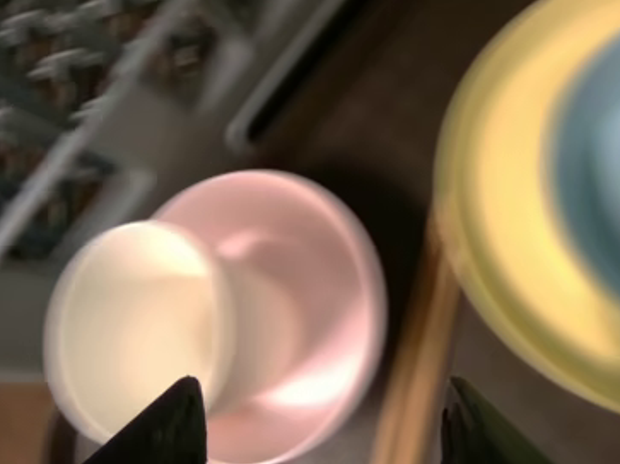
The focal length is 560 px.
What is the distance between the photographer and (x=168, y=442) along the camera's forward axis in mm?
80

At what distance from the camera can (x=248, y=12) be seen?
23.4 centimetres

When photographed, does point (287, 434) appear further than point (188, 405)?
Yes

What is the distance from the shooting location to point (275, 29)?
0.245m

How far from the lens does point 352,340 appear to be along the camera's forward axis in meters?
0.249

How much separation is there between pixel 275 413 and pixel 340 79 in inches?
6.53

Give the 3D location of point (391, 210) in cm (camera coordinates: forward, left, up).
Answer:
(26.1, -3.9, 1.0)

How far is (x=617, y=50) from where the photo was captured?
221 mm

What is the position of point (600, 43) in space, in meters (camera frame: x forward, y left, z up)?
(0.235, -0.126, 0.082)

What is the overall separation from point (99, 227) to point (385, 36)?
6.59 inches

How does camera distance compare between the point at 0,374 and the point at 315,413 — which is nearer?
the point at 315,413

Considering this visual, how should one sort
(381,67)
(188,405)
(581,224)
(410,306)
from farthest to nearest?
1. (381,67)
2. (410,306)
3. (581,224)
4. (188,405)

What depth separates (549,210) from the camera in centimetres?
23.2

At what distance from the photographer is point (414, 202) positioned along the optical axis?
0.258 m

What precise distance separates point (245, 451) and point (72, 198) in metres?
0.125

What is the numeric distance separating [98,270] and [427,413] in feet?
0.480

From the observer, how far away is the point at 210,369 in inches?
7.11

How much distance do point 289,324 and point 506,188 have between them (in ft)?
0.384

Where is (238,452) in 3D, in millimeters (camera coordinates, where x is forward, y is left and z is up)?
(221, 28, -88)

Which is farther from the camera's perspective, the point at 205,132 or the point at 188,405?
the point at 205,132

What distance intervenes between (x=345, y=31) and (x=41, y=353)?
0.218 m

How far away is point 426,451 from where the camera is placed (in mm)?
234

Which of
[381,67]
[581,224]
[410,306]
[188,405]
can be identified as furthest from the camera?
[381,67]
